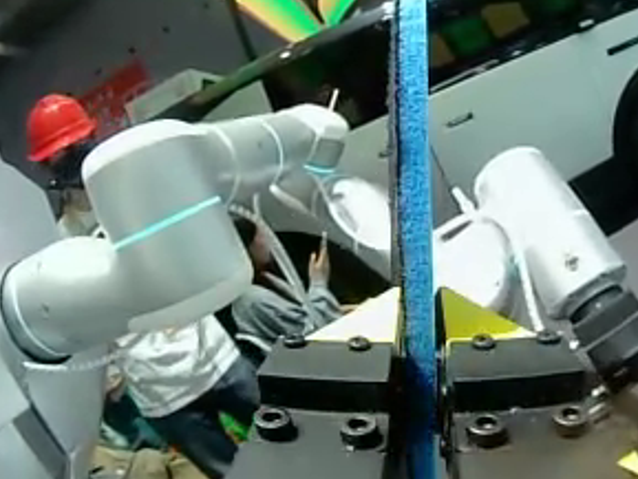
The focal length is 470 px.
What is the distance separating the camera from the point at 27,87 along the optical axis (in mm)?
6676

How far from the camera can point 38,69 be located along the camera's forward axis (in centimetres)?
660.1

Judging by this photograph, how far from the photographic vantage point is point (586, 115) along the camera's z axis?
236.3 centimetres

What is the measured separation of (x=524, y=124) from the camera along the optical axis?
2447 mm

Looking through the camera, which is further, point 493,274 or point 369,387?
point 493,274

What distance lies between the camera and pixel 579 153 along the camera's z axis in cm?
243.2

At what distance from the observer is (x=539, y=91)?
2.38 meters

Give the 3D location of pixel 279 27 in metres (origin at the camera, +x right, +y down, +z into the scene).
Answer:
(-0.697, -3.156, 6.601)

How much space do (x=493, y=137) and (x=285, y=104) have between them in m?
1.27

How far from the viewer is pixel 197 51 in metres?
6.34

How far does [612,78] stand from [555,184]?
98.81 inches

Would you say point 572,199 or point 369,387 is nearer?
point 369,387

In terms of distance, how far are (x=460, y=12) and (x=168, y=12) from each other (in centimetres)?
527.2

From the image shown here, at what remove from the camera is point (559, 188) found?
0.44 metres

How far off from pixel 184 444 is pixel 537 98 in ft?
8.09

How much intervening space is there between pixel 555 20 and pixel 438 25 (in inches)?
29.04

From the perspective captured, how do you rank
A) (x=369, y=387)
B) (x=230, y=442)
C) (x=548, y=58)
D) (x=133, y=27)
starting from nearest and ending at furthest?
(x=369, y=387) < (x=230, y=442) < (x=548, y=58) < (x=133, y=27)

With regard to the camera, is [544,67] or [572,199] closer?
[572,199]

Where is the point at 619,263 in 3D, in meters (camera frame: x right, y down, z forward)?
(0.284, 0.038, 0.389)

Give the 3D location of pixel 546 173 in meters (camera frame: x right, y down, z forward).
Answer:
(0.241, -0.065, 0.455)

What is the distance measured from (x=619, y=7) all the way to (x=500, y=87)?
98.7cm

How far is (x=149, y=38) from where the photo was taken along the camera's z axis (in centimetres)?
631.9

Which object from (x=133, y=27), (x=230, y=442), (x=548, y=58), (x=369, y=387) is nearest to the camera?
(x=369, y=387)
